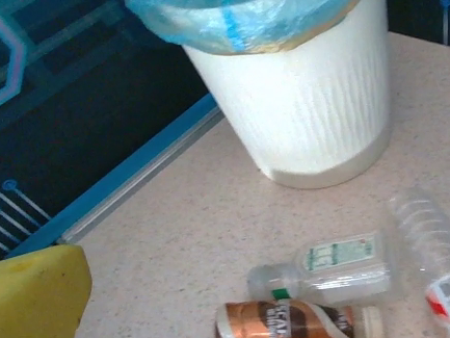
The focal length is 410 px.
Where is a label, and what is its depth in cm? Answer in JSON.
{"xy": [340, 253], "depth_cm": 41.9}
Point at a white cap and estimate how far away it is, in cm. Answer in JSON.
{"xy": [268, 281], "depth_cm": 44.4}
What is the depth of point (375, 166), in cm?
56.1
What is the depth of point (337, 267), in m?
0.41
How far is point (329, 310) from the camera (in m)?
0.40
